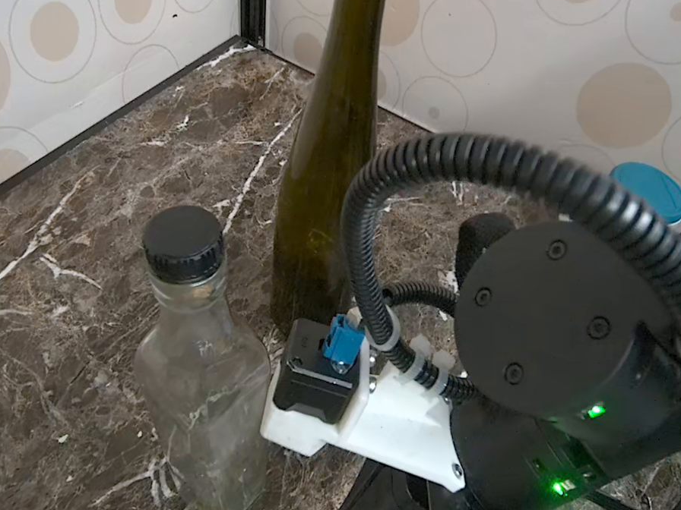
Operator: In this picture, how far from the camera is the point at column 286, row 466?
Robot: 40.5 cm
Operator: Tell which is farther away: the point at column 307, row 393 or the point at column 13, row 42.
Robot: the point at column 13, row 42
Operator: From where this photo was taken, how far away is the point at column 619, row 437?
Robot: 16.0 cm
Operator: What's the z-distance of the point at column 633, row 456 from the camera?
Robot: 19.1 cm
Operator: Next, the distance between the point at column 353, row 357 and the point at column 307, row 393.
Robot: 2.4 cm
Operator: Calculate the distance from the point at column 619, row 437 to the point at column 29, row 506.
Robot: 39.1 cm
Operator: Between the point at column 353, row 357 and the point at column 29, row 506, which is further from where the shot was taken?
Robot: the point at column 29, row 506
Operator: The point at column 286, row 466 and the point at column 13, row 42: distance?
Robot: 47.9 cm
